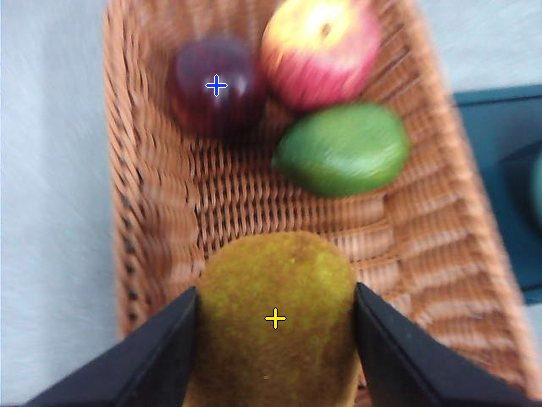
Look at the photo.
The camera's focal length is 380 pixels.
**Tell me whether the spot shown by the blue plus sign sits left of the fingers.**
Yes.

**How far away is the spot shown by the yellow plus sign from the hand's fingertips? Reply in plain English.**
Measured at the fingertips, my distance to the spot shown by the yellow plus sign is 2.2 centimetres.

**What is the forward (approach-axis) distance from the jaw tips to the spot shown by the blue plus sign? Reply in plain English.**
Looking down the gripper's axis, the fingertips are behind the spot shown by the blue plus sign by 11.7 centimetres.

